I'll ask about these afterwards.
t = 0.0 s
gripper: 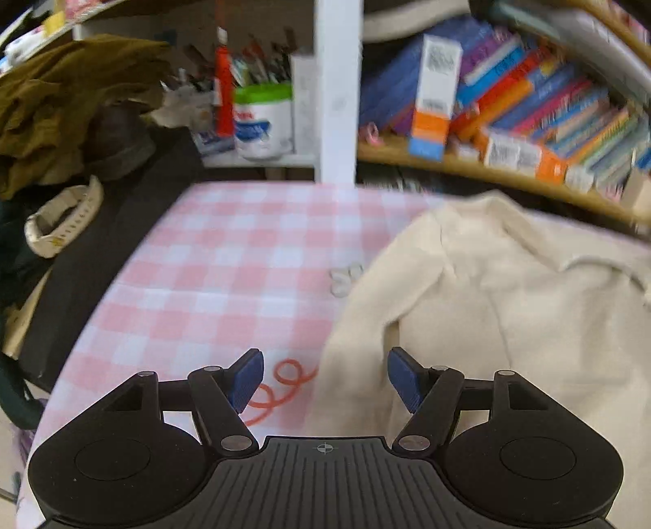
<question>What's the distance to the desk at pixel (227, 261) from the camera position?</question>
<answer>Depth: 0.26 metres.</answer>
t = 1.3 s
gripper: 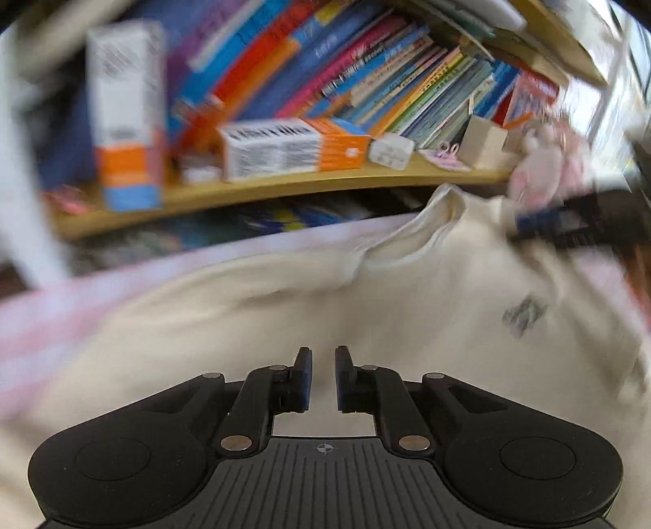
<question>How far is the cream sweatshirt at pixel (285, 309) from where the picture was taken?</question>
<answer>0.23 metres from the camera.</answer>
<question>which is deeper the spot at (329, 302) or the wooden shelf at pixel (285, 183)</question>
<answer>The wooden shelf at pixel (285, 183) is further away.</answer>
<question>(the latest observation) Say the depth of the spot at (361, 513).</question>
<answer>0.04 metres.</answer>
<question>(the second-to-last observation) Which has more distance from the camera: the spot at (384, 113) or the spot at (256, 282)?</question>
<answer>Looks like the spot at (384, 113).</answer>
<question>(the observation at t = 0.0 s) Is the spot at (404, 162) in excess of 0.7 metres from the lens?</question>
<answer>Nope.</answer>
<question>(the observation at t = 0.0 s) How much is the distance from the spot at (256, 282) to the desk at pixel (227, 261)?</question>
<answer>That's roughly 0.04 metres.</answer>
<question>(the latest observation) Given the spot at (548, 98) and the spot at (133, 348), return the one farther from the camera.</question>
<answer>The spot at (548, 98), by depth.</answer>
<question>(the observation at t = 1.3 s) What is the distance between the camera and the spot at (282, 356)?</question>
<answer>It's about 0.20 metres away.</answer>
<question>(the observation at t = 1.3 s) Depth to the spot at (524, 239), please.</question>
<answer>I'd estimate 0.33 metres.</answer>
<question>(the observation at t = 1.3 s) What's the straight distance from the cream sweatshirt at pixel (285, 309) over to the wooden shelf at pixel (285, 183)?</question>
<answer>Somewhere around 0.13 metres.</answer>
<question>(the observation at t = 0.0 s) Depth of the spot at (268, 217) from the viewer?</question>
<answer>Its depth is about 0.31 metres.</answer>
